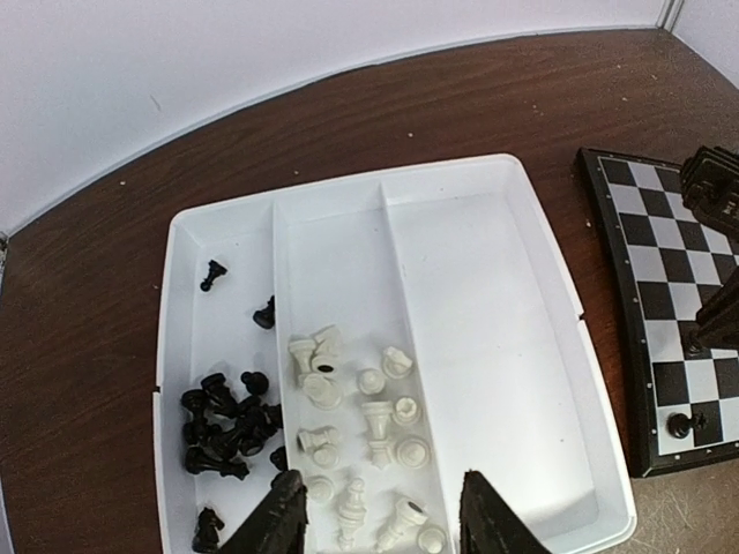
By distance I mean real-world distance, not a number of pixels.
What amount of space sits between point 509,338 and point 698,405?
0.504 feet

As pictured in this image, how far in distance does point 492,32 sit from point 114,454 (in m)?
0.639

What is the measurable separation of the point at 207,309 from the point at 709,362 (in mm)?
383

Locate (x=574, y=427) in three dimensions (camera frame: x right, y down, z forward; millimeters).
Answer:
(127, 91, 221)

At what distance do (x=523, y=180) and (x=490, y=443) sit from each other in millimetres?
183

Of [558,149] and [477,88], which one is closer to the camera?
[558,149]

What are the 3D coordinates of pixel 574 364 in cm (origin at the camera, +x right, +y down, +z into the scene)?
(12.3, 4.8, 22.3)

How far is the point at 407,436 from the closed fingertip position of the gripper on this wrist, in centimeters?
13.5

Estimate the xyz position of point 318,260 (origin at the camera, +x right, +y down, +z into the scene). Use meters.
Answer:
(-0.046, -0.021, 0.285)

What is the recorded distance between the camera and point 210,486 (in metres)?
0.215

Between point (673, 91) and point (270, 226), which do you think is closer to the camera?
point (270, 226)

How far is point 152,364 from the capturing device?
260 millimetres

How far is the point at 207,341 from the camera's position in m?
0.262

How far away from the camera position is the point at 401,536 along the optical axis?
19.7 centimetres

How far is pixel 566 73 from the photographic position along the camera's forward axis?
0.391 m

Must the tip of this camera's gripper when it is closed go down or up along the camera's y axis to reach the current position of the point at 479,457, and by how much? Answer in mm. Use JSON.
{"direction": "down", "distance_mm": 51}

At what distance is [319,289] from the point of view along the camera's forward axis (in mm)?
275

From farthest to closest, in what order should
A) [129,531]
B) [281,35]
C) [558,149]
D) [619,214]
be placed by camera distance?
[281,35] > [558,149] > [619,214] > [129,531]

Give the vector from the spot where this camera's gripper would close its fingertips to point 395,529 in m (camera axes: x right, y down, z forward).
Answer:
(0.008, 0.088, 0.104)

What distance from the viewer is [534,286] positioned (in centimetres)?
26.6

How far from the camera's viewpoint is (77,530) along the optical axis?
199mm

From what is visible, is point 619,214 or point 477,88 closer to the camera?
point 619,214

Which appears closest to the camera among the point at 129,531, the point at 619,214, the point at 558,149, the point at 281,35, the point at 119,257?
the point at 129,531

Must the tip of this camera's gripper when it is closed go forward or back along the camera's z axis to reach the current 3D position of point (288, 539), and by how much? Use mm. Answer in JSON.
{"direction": "back", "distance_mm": 19}

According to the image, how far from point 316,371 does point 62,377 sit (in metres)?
0.240

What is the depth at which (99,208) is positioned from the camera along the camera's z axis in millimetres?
339

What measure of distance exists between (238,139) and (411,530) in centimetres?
37.6
